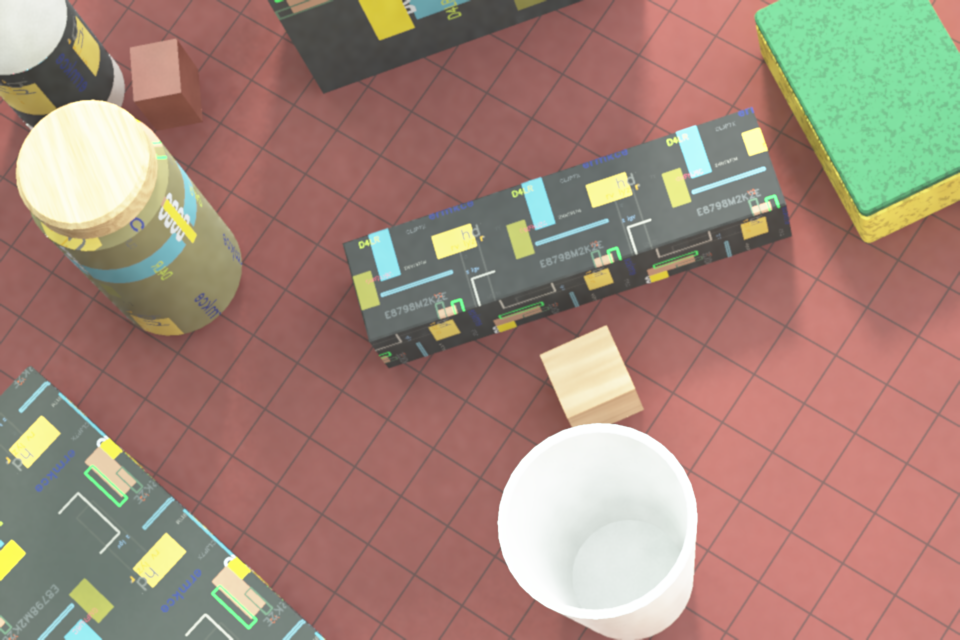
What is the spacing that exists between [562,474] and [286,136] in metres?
0.241

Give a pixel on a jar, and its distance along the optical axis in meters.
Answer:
(128, 217), 0.973 meters

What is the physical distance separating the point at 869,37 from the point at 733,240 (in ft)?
0.340

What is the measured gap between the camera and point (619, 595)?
3.312 ft

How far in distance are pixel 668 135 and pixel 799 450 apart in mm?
144

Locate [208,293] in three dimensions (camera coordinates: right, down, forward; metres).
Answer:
(-0.118, -0.012, 1.061)

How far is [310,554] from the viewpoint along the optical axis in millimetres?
1045

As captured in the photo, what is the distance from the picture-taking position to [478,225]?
1.037 meters

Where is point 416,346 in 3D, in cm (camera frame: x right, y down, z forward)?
(-2.7, 1.1, 104.9)

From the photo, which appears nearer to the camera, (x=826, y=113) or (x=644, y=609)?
(x=644, y=609)

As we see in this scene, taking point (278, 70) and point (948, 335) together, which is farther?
point (278, 70)

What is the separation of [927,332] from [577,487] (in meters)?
0.168

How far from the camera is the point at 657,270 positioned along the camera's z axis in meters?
1.044

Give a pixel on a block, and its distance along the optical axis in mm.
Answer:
[166,84], 1093 mm

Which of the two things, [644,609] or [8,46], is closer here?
[644,609]

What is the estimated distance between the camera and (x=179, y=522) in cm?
102.7

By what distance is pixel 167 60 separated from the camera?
1.097 m

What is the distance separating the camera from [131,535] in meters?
1.029

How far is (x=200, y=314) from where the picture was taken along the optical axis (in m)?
1.070
